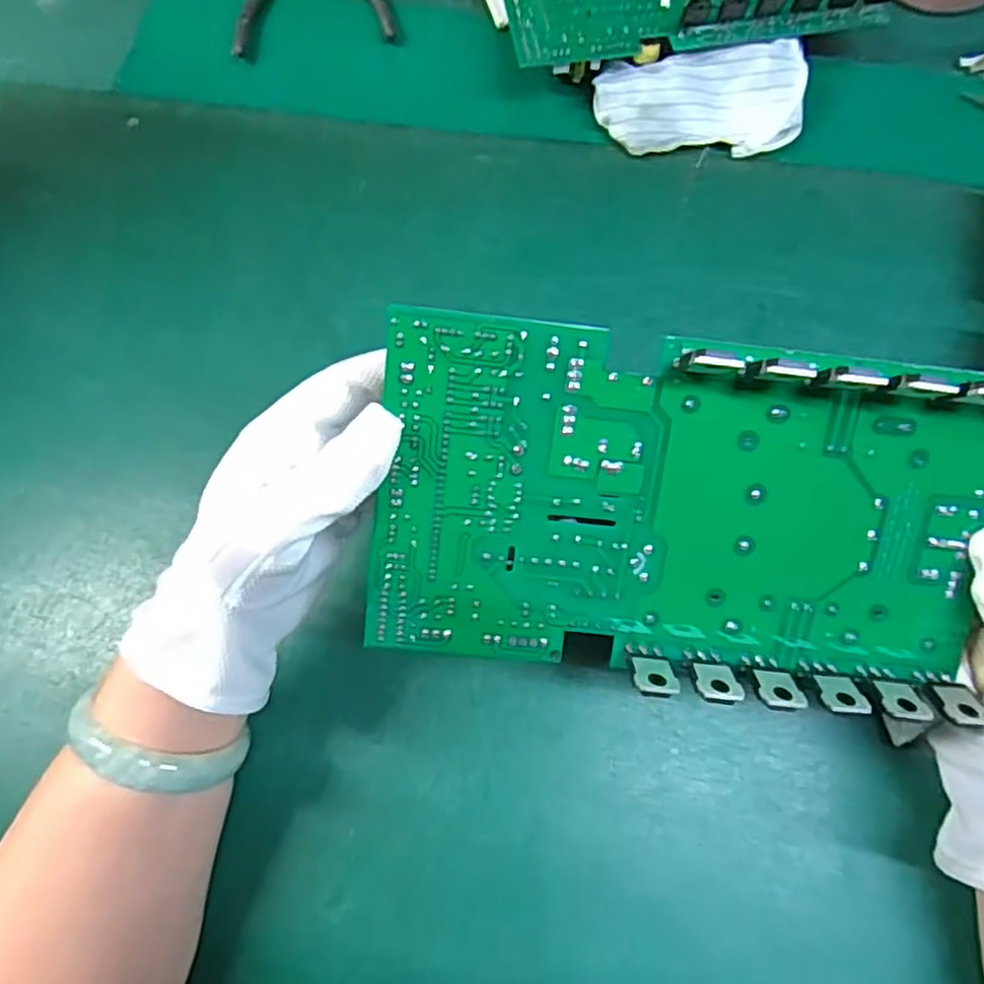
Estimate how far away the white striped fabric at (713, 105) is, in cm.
42.4
